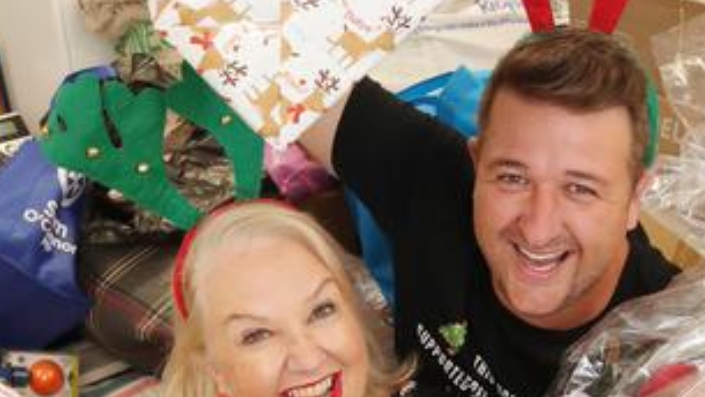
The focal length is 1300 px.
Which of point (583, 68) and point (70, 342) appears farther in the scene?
point (70, 342)

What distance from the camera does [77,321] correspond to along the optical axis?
8.26 feet

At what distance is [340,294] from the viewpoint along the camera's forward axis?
1478 mm

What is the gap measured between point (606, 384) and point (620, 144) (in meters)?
0.37

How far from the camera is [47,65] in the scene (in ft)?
10.5

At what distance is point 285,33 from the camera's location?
1.15 m

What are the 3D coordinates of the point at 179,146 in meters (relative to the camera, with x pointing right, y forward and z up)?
(-0.32, 2.43, 0.10)

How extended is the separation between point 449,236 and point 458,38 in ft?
3.27

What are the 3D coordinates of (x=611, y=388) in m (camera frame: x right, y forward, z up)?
(0.26, 1.28, -0.19)

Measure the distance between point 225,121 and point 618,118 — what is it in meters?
0.49

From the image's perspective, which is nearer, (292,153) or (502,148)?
(502,148)

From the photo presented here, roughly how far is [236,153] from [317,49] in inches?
20.0

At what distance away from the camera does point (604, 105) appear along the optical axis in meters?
1.54

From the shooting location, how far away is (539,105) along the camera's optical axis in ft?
5.08

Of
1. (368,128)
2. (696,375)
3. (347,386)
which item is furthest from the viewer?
(368,128)

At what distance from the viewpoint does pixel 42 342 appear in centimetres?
252

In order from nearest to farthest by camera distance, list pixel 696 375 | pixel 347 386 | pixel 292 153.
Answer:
1. pixel 696 375
2. pixel 347 386
3. pixel 292 153

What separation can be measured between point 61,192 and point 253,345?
41.9 inches

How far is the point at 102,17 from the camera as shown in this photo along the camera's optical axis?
3008 mm

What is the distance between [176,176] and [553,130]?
1.02m

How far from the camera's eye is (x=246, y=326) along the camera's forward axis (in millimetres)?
1428

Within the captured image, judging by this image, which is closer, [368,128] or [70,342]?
[368,128]

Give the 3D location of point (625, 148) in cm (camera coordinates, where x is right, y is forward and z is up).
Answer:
(33, 156, 6)
